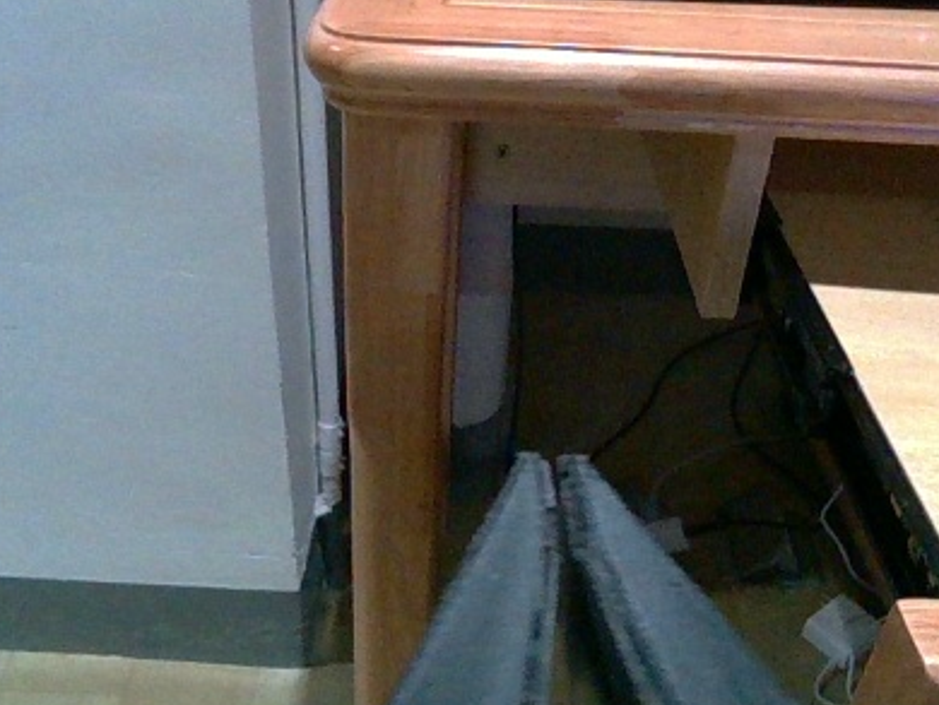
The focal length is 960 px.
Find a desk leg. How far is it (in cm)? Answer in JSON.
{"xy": [400, 160], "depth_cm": 32.4}
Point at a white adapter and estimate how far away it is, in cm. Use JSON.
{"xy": [834, 634], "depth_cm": 101.9}
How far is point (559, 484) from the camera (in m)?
0.09
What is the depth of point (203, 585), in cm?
89.1
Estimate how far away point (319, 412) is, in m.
0.88
